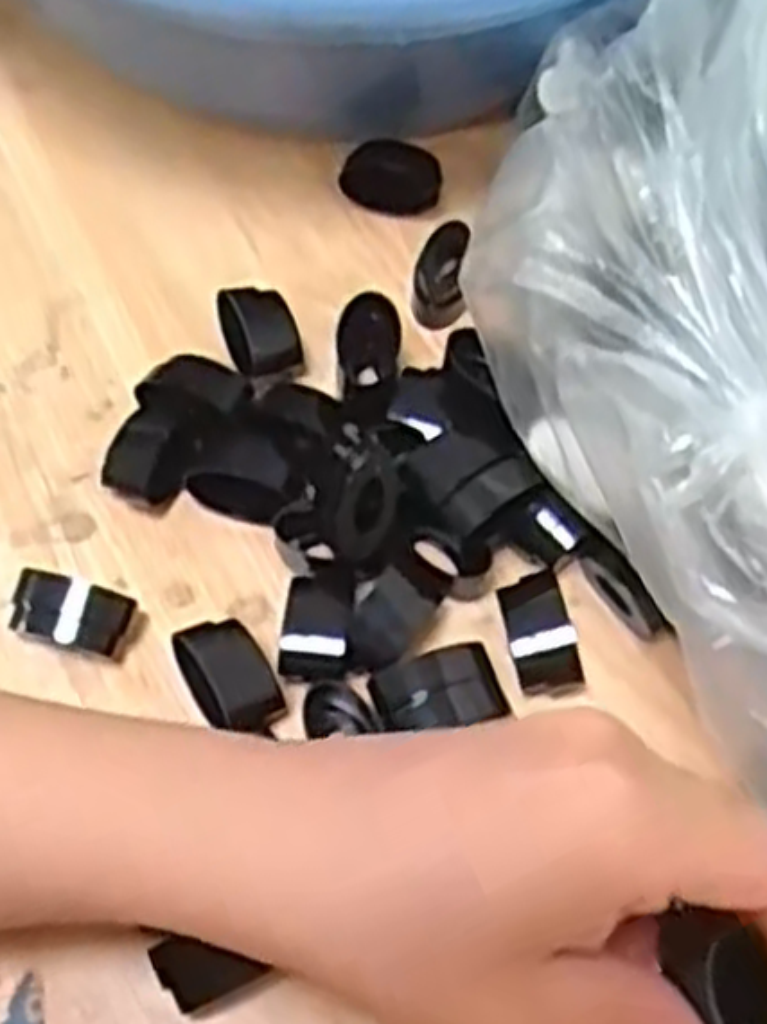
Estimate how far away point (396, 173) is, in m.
0.437
